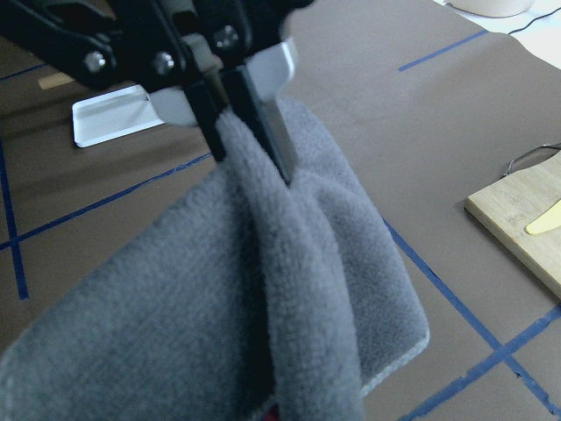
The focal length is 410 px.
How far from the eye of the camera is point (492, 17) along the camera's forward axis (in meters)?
0.86

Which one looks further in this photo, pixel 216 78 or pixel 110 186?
pixel 110 186

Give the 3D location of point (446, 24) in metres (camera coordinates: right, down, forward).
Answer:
(0.293, -0.329, 0.719)

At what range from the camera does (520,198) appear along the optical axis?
45.7 cm

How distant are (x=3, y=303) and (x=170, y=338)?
435 millimetres

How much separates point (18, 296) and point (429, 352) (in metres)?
0.45

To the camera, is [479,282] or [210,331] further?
[479,282]

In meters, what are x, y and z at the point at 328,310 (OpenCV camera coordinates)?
(0.014, 0.030, 0.122)

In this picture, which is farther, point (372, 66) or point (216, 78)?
point (372, 66)

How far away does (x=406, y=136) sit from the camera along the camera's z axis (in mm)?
558

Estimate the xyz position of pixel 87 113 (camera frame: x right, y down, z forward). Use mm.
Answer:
(-310, -153, 647)

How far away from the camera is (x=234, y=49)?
0.405 feet

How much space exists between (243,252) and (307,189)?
0.109ft

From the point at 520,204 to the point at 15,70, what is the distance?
33.76 inches

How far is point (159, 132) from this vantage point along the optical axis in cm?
60.7

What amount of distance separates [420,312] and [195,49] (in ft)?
0.44

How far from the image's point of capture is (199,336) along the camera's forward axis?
12.7 centimetres

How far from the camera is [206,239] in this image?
0.13 m

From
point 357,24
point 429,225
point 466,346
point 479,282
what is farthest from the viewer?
point 357,24

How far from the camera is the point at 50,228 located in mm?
514

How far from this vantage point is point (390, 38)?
0.71 metres

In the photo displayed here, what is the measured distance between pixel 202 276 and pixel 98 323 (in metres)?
0.03

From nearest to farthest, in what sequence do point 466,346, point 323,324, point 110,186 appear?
point 323,324 → point 466,346 → point 110,186
